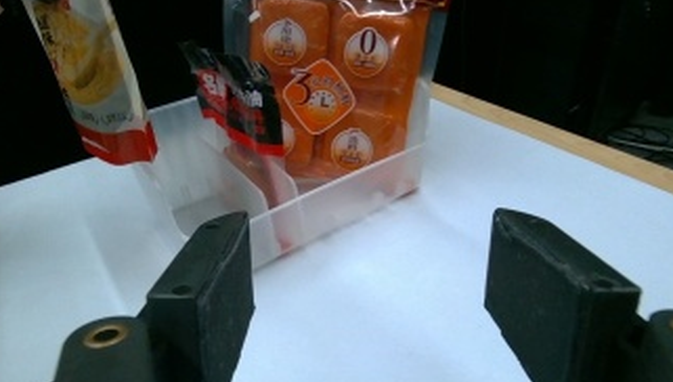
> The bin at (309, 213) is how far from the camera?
33.9 centimeters
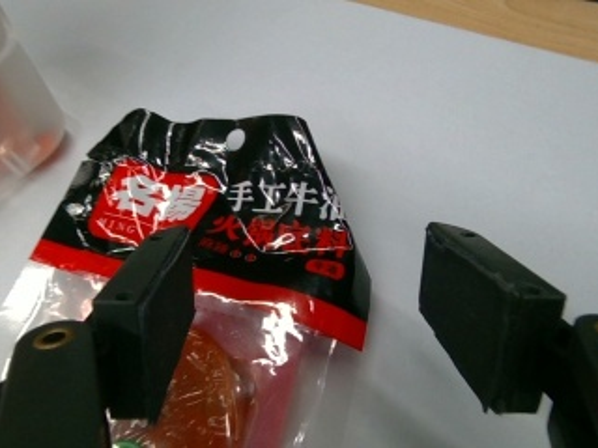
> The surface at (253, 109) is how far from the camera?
18.7 centimeters
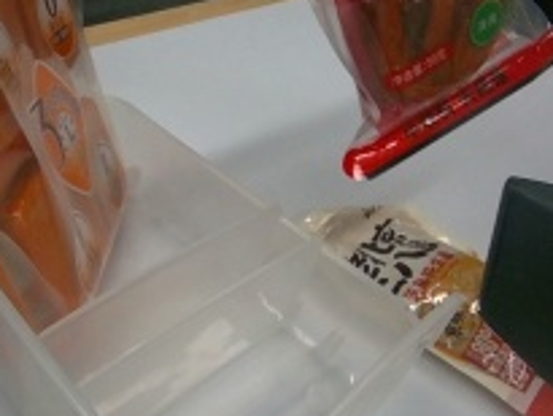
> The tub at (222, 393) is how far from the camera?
25.6 centimeters
